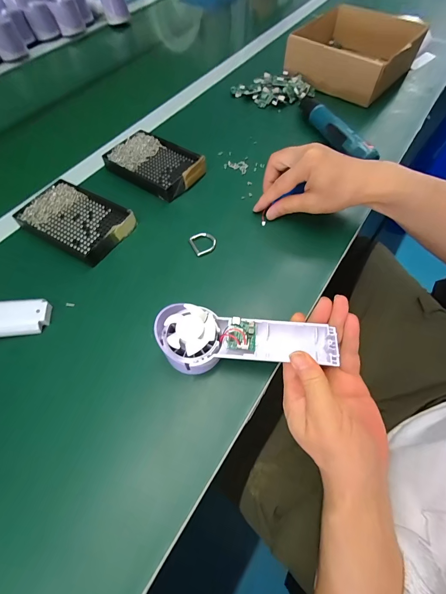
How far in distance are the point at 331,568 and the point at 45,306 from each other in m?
0.370

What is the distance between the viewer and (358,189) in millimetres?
343

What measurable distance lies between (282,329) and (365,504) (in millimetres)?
158

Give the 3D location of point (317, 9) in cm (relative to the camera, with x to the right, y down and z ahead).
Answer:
(27.4, -83.4, 85.1)

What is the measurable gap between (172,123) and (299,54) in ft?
0.881

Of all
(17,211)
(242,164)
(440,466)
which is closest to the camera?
(440,466)

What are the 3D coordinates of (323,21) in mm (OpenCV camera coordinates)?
(208, -572, 607)

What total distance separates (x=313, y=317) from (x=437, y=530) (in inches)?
8.32

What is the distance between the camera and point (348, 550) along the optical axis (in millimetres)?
238

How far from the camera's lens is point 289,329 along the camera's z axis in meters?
0.296

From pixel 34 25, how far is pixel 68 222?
0.695m

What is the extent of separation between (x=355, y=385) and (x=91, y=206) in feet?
1.306

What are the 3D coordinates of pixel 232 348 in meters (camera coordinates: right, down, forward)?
(0.009, 0.050, 0.285)

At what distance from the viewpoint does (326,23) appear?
61.4 centimetres

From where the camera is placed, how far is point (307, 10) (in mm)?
836

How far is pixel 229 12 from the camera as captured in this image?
1235mm

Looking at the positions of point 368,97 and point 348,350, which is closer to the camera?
point 348,350

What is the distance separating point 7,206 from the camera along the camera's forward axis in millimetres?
525

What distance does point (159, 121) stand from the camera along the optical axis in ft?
1.855

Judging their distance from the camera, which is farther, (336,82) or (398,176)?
(336,82)

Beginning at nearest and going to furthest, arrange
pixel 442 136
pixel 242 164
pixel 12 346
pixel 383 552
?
pixel 383 552 < pixel 12 346 < pixel 242 164 < pixel 442 136

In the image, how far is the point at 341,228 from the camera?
42.6cm

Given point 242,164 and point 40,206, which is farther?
point 242,164
